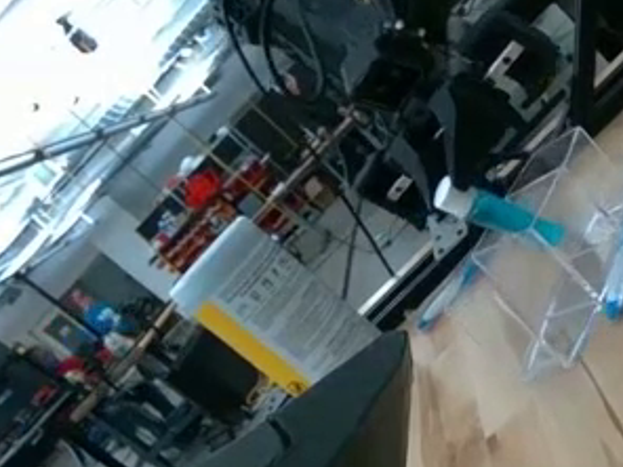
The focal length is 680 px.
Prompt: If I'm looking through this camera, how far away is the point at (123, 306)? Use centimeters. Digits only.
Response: 416

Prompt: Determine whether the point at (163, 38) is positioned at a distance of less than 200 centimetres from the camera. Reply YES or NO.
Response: NO

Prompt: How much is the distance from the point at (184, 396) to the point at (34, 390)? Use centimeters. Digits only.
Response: 63

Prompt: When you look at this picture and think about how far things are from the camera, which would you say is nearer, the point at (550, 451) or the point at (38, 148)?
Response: point at (550, 451)

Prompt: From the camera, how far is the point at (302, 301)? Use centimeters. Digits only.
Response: 68

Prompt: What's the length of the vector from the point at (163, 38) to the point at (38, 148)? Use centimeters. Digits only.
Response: 89

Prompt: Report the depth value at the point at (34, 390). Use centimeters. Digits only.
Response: 332

